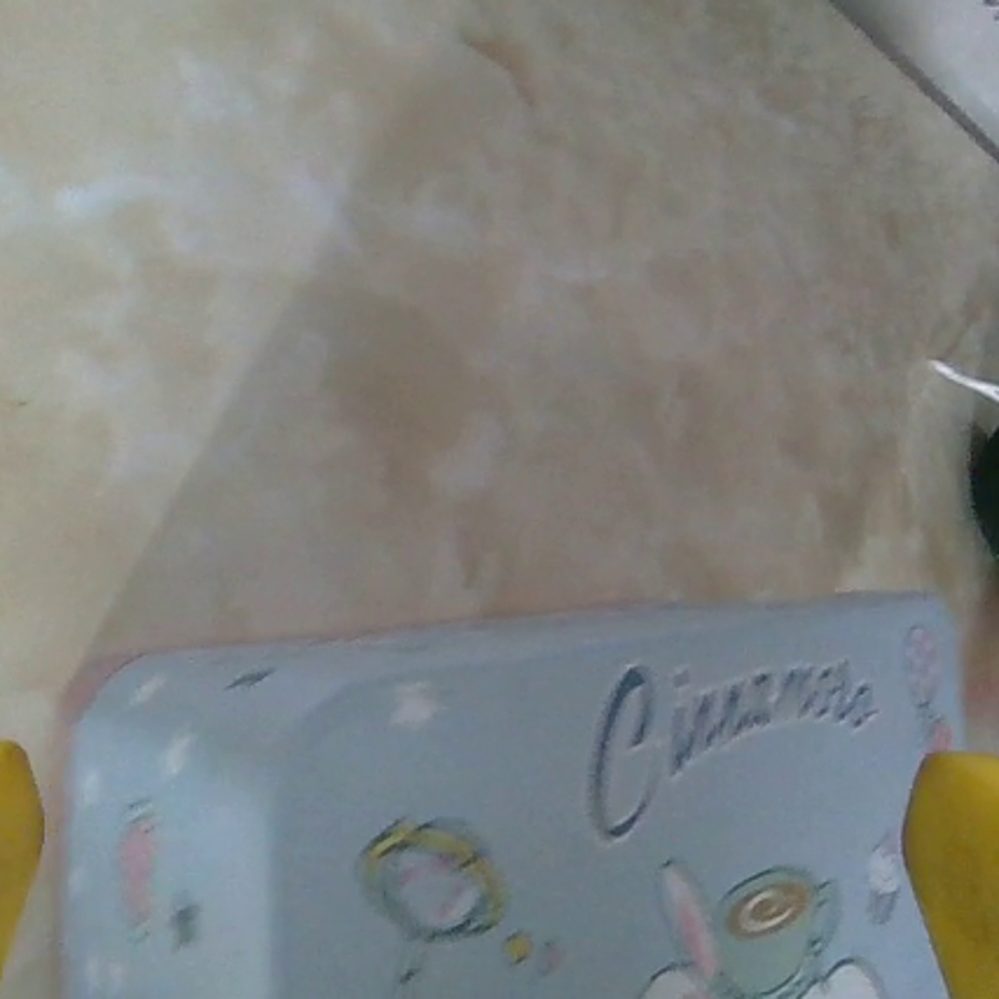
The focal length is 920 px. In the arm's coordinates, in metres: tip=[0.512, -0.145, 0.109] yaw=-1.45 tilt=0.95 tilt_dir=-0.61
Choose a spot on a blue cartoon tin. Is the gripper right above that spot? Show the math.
Blue cartoon tin: at (504, 815)
Spot straight below the gripper: (382, 779)
Error right in the picture ≈ 0.019 m
Error up in the picture ≈ -0.006 m
Picture right, in the arm's axes = (cos(yaw), sin(yaw)) = (cos(-1.45), sin(-1.45)) = (0.121, -0.993)
Picture up, in the arm's axes = (-sin(yaw), cos(yaw)) = (0.993, 0.121)
Move = error right × picture right + error up × picture up = 0.019 × (0.121, -0.993) + (-0.006) × (0.993, 0.121) = (-0.004, -0.020) m
Goal = tip + move = (0.512, -0.145) + (-0.004, -0.020) = (0.508, -0.165) m
Distance to move = √((-0.004)² + (-0.020)²) = 0.02040 m
Lined up (within 0.02 m)? 0.02040 ≥ 0.02, so no
